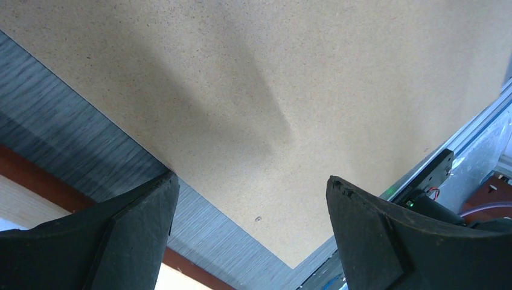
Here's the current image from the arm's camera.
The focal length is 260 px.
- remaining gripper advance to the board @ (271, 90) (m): 0.040
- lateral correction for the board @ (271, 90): right
